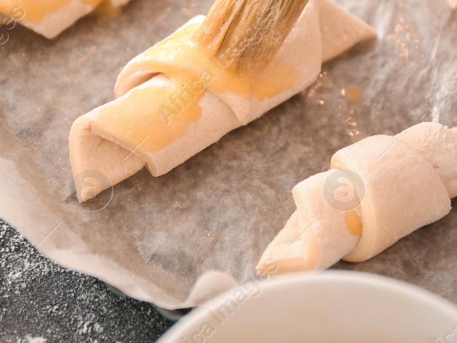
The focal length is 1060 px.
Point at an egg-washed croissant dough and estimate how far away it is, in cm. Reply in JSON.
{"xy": [198, 98], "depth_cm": 31.7}
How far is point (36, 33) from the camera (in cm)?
34.7
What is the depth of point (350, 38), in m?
0.350
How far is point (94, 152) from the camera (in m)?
0.311
